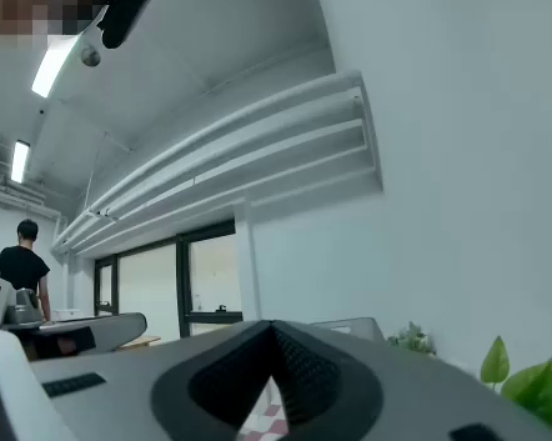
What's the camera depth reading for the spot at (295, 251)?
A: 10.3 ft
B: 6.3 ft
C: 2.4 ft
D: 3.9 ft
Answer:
D
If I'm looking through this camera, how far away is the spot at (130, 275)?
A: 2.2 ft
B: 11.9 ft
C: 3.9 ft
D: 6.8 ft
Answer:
D
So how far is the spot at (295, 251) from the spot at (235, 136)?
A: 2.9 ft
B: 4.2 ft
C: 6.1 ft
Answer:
A
